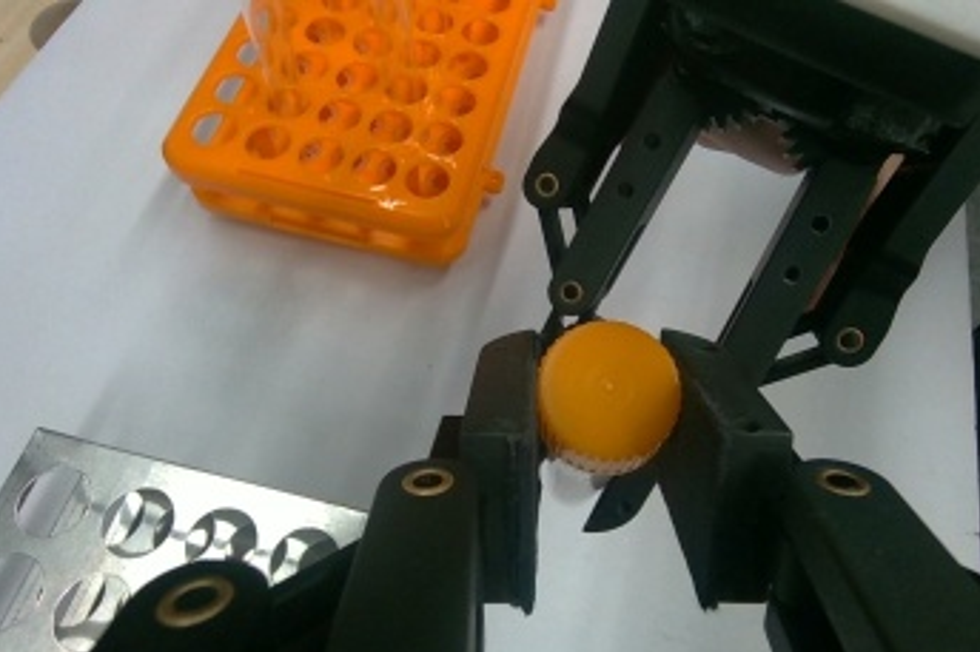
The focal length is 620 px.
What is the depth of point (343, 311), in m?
0.278
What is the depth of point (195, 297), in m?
0.272
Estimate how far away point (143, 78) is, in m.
0.315
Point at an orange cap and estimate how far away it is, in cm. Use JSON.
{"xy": [608, 388], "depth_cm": 8.0}
